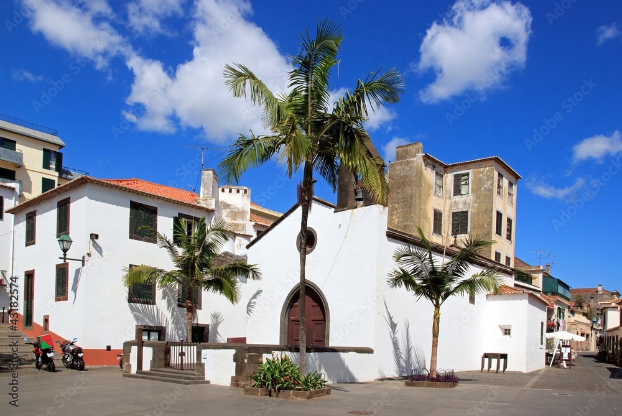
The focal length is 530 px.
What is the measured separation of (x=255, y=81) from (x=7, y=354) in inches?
603

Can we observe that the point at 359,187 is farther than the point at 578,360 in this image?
No

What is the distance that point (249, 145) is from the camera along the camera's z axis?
1280cm

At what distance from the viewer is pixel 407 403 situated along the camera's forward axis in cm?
1201

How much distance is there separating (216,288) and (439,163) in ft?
69.5

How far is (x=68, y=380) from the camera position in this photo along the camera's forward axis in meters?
15.8

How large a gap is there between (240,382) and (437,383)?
18.7 feet

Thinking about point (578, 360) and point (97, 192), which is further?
point (578, 360)

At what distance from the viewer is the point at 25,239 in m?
25.6

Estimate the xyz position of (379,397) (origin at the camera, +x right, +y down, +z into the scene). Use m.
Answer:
(1.68, 4.62, 13.05)

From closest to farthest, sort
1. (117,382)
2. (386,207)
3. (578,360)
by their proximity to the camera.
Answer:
1. (117,382)
2. (386,207)
3. (578,360)

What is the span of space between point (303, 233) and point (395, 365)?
7982 millimetres

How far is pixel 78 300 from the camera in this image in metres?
21.1

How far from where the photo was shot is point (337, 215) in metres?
19.5

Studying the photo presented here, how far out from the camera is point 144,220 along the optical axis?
2356 centimetres

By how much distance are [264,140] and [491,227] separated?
26.4 metres

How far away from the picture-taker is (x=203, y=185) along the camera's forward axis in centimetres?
2748

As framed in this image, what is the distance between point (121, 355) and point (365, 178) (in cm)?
1369

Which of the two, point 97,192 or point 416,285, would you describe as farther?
point 97,192

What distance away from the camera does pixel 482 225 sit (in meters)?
35.8

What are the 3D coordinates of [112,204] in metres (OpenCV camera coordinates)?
(-8.33, -0.16, 22.39)

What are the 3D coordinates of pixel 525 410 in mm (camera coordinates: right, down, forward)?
(4544, 4274, 11297)

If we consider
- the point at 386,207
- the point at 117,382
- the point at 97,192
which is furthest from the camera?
the point at 97,192
